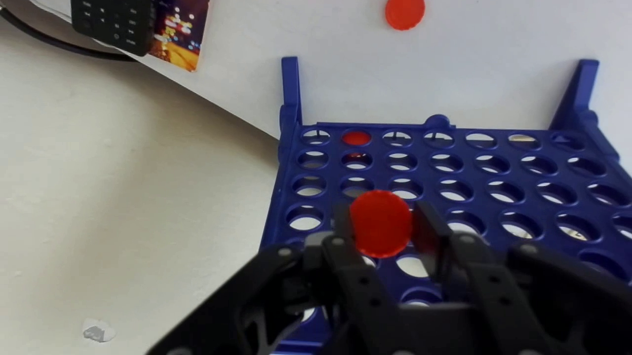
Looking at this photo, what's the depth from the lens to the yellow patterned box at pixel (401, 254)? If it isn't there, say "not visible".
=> not visible
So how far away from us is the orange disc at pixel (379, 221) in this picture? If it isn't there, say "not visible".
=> 16.3 cm
